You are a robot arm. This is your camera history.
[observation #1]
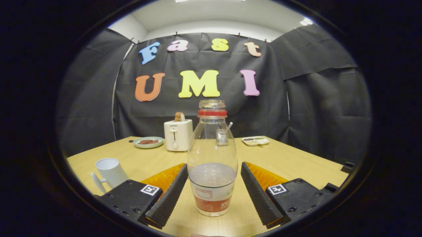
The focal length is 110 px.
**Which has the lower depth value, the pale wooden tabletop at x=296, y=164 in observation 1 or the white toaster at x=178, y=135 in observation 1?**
The pale wooden tabletop

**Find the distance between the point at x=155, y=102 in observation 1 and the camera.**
About 80.2cm

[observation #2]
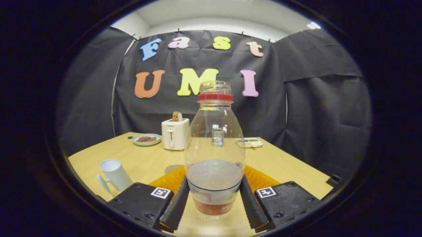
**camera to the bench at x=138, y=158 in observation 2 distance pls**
About 35.2cm

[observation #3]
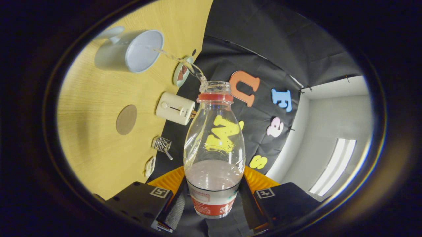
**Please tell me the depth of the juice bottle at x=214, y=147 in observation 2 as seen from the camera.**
About 8.0cm

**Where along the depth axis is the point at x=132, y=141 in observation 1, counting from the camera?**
About 57.9cm

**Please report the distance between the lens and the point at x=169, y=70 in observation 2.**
About 81.0cm

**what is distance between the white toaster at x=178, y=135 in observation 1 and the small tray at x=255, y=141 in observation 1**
About 42.6cm

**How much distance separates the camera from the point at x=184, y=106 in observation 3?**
About 43.0cm

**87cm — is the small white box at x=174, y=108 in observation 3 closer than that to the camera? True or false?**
True

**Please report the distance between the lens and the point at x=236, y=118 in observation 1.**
About 86.3cm

